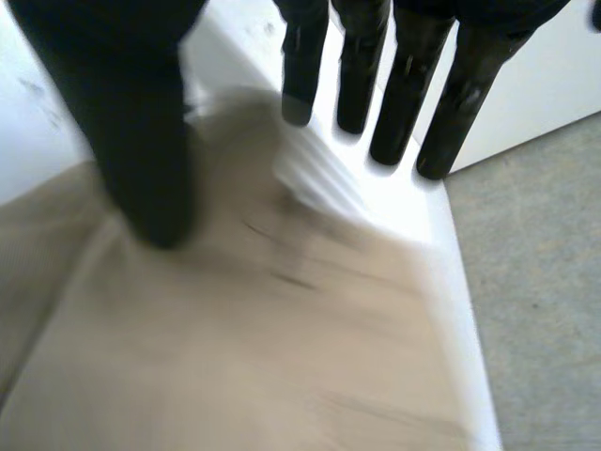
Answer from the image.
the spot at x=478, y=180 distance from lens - 32 in.
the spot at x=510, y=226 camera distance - 28 in.
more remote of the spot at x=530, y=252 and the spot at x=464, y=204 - The spot at x=464, y=204.
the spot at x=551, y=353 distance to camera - 22 in.
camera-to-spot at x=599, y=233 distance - 24 in.
